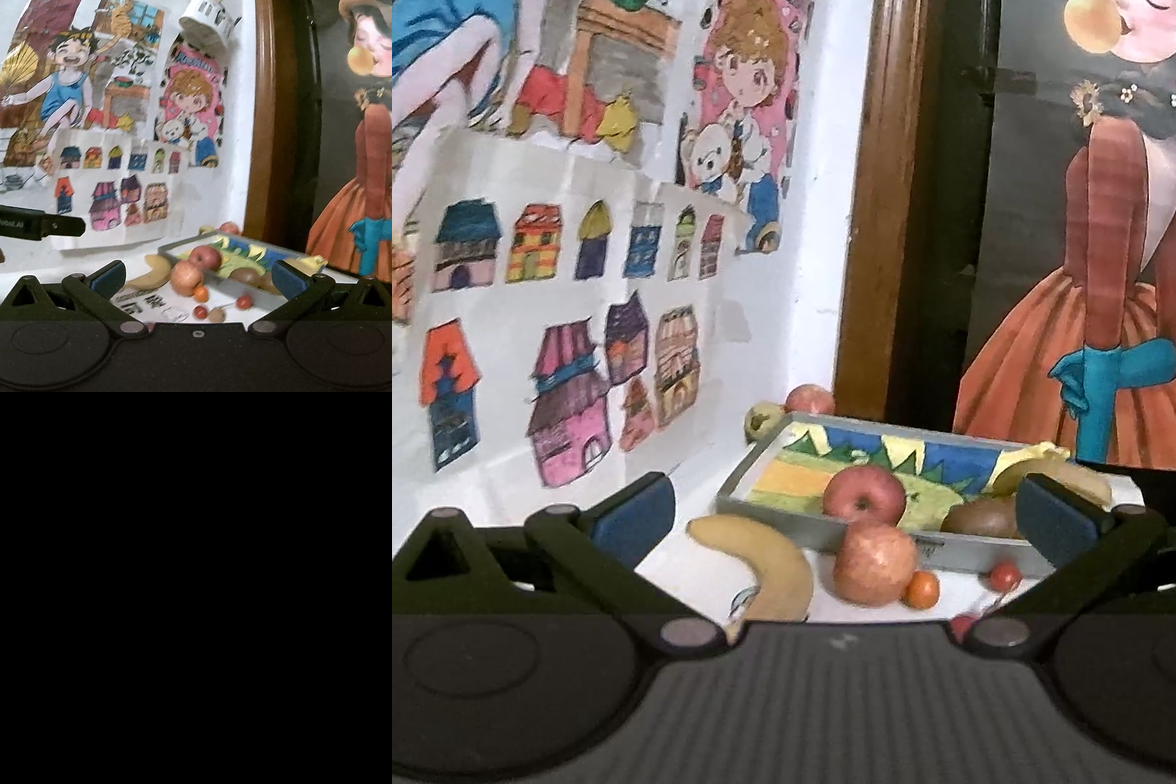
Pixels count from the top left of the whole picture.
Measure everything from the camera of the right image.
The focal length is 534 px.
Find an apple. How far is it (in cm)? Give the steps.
Pixel: (863, 494)
Edge pixels: (824, 490), (906, 496)
Span in the image = √((906 − 824)² + (496 − 490)²) = 82 px
Real span ≈ 6.9 cm
Depth = focal length × real span ÷ span in the image = 534 × 6.9 ÷ 82 = 44.9 cm
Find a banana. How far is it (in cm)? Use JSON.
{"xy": [762, 560], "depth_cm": 37.4}
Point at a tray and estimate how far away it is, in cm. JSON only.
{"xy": [768, 458], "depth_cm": 58.4}
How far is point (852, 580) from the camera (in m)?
0.35
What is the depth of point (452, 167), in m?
0.21
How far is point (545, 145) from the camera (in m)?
0.27
